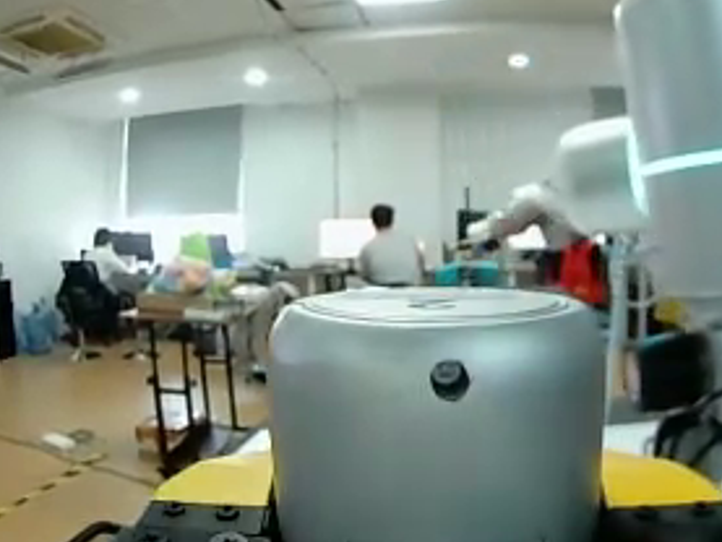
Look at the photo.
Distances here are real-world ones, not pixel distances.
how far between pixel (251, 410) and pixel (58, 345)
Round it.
3.0m
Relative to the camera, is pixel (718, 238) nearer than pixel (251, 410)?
yep
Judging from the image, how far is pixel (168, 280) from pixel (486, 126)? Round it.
Just about 3.6m.
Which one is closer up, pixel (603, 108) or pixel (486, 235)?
Pixel (486, 235), it seems.
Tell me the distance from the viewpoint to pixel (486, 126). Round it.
It's roughly 5.0m from the lens.
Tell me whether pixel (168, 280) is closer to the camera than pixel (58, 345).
yep
